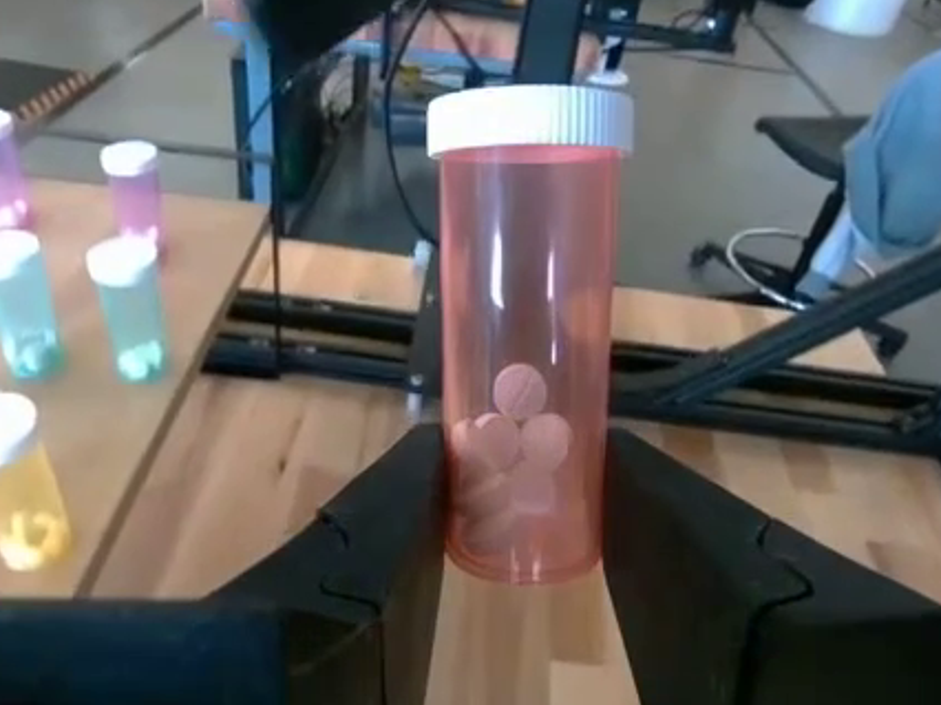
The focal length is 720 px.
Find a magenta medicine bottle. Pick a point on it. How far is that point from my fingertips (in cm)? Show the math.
Where the fingertips would meet: pixel (532, 462), depth ≈ 11.0 cm
Magenta medicine bottle: pixel (529, 142), depth ≈ 8.9 cm
Ahead = object depth - fingertip depth = 8.9 - 11.0 = -2.1 cm
Right of the fingertips ≈ -0.2 cm
Down from the fingertips ≈ -4.3 cm
Distance = √(ahead² + right² + down²) = √((-2.1)² + (-0.2)² + (-4.3)²) = 4.8 cm
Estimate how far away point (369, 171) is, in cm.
254.2
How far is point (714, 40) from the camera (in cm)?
147.4
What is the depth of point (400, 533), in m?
0.070
